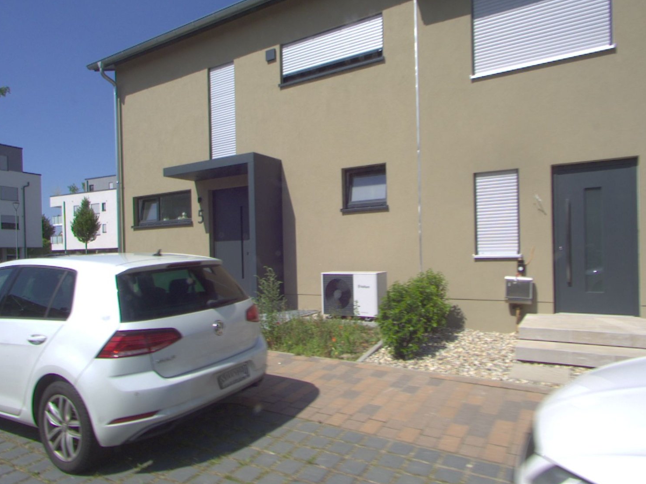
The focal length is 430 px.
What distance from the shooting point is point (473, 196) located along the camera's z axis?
23.4 ft

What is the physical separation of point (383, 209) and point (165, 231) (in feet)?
19.5

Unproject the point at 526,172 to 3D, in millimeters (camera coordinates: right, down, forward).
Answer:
(3175, -1035, 6755)

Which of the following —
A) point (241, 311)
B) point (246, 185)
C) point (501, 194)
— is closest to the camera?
point (241, 311)

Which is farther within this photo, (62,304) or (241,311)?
(241,311)

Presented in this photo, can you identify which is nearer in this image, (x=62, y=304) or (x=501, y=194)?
(x=62, y=304)

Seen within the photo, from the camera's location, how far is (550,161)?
259 inches

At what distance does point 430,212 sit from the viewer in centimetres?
750

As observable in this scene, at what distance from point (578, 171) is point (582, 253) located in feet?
3.84

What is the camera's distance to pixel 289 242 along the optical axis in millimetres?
9007

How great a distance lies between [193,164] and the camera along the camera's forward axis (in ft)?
30.0

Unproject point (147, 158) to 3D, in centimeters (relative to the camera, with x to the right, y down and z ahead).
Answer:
(-460, -211, 1134)

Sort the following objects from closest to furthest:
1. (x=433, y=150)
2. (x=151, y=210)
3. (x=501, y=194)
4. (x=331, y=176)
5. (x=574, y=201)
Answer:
1. (x=574, y=201)
2. (x=501, y=194)
3. (x=433, y=150)
4. (x=331, y=176)
5. (x=151, y=210)

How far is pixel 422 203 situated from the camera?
7.59 m

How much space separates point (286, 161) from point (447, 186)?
3450 millimetres

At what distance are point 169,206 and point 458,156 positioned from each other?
29.1 feet

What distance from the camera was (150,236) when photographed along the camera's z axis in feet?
36.9

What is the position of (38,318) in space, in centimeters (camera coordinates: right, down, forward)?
(-210, 55, 316)

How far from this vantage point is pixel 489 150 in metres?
7.02

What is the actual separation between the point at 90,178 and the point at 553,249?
68712mm

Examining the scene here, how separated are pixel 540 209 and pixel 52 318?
21.2 feet

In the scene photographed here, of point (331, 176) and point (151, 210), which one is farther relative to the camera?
point (151, 210)

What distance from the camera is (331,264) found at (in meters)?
8.47
